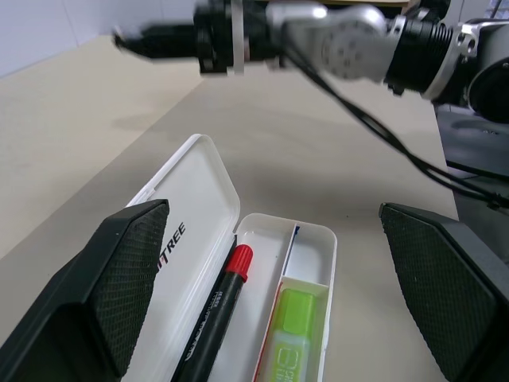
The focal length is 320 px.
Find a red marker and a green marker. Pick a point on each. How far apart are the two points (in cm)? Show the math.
Red marker: pixel (200, 357), depth ≈ 19.0 cm
Green marker: pixel (289, 344), depth ≈ 19.3 cm
Difference in the image plane ≈ 5.5 cm
Depth difference = 19.3 - 19.0 = 0.3 cm
Total distance = sqrt(difference in the image plane^2 + depth difference^2) = sqrt(5.5^2 + 0.3^2) = 5.5 cm
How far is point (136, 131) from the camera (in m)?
0.45
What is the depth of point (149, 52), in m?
0.27
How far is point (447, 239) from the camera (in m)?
0.07
